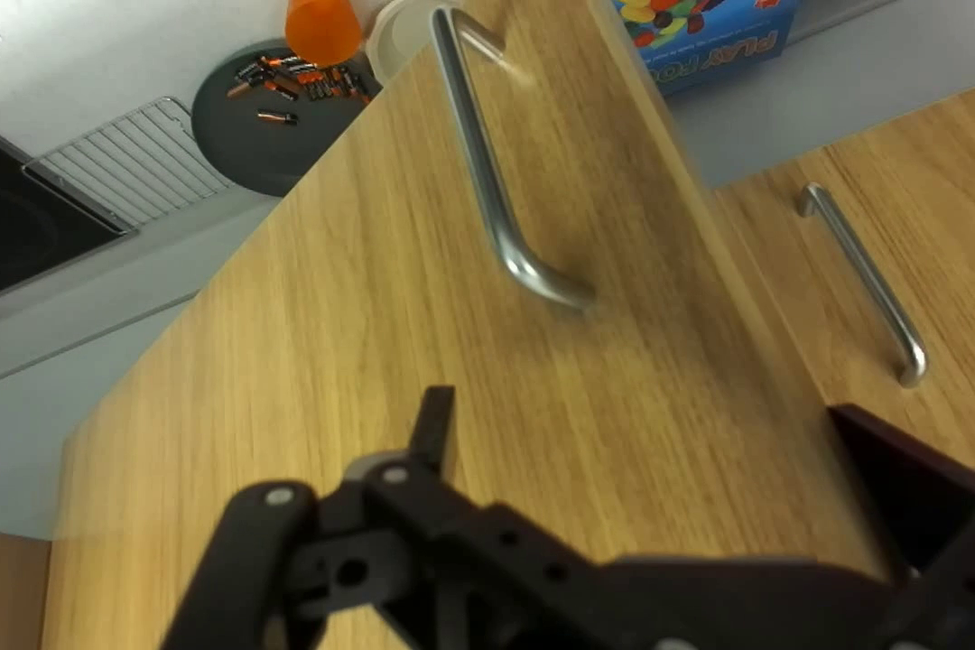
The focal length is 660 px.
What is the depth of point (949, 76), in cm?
74.1
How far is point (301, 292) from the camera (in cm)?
27.3
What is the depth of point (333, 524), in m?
0.11
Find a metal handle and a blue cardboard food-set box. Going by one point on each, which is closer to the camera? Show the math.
Metal handle: pixel (818, 201), depth ≈ 31.9 cm
Blue cardboard food-set box: pixel (698, 37), depth ≈ 69.5 cm
Comparison: 31.9 < 69.5
Answer: metal handle
